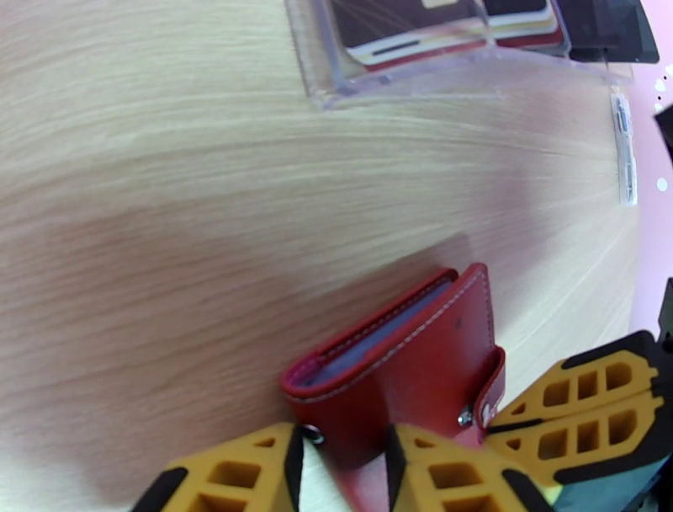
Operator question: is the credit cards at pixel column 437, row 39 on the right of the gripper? yes
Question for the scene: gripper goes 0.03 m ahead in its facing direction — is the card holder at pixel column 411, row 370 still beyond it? no
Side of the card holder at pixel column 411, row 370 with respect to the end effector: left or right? right
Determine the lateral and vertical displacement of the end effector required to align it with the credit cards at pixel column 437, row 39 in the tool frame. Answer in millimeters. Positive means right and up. 21, 100
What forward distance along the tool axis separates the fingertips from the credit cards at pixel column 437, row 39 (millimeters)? 28
